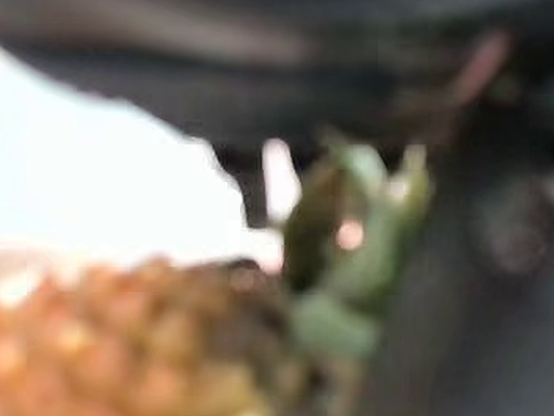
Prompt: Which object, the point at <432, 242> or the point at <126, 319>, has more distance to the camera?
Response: point at <126, 319>

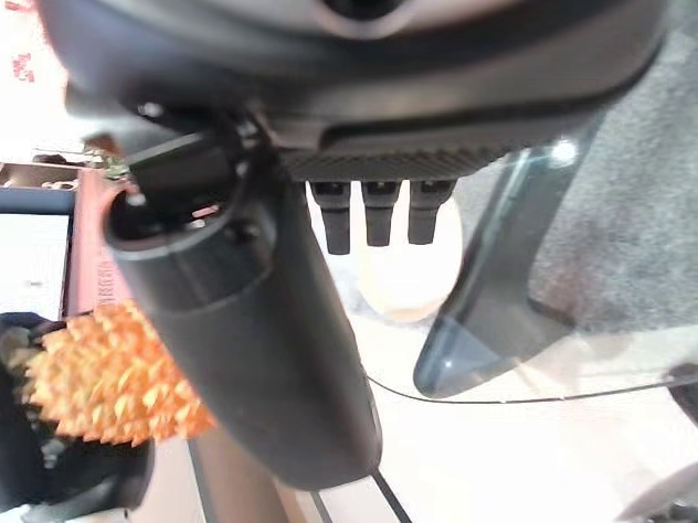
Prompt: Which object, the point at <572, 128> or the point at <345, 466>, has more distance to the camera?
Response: point at <345, 466>

